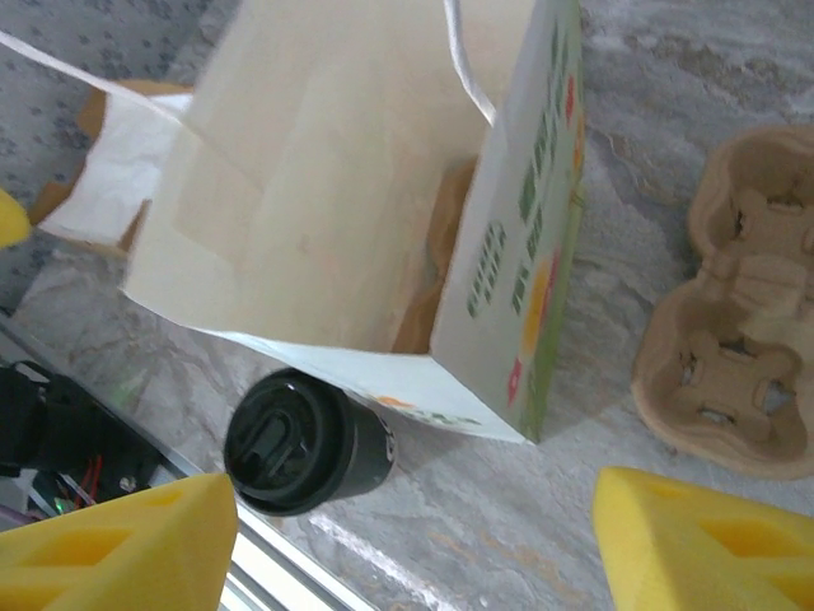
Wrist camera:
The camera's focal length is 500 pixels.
How far in front of the tool tip does the cardboard cup carrier near column 731, row 345 sit along the gripper's axis, ignoring sideways offset? Answer in centimetres. No need to be exact. Just the number.
Answer: 21
left or right of the gripper, the cardboard cup carrier near column 731, row 345?
Answer: right
